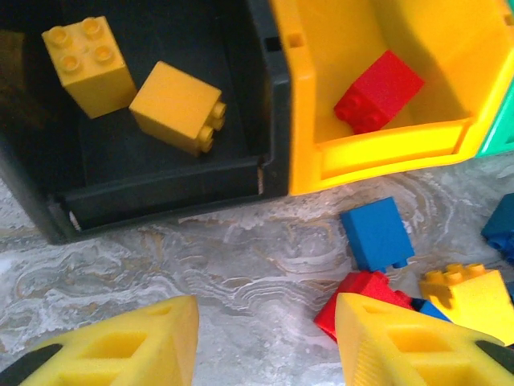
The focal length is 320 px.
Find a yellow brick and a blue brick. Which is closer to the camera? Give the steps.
Yellow brick: at (86, 56), depth ~ 15.8 cm
Blue brick: at (379, 240), depth ~ 18.8 cm
Comparison: 15.8 < 18.8
Answer: yellow brick
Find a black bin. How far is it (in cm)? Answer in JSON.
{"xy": [84, 176], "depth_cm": 18.2}
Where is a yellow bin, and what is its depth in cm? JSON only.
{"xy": [455, 42], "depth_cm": 17.9}
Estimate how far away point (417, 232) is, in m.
0.21
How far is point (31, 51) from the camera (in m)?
0.15
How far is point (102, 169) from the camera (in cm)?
18.5
